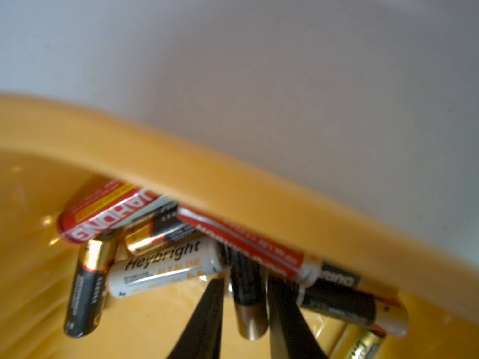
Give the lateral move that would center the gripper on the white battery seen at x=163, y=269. Left 0.031m.
